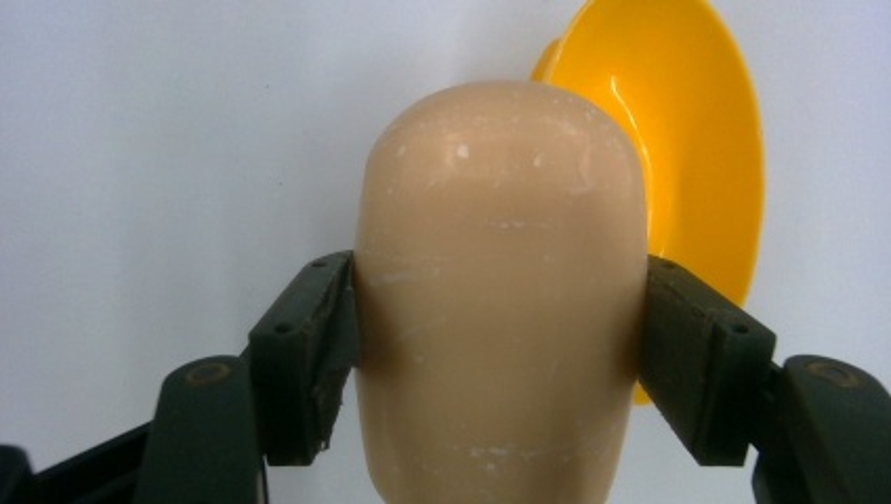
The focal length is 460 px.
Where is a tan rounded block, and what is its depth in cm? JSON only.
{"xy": [503, 236], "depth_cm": 7.1}
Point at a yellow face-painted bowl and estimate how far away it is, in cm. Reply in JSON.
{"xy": [644, 57], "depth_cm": 15.2}
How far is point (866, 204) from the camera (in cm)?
22.2
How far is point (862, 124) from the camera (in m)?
0.22
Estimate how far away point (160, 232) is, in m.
0.17
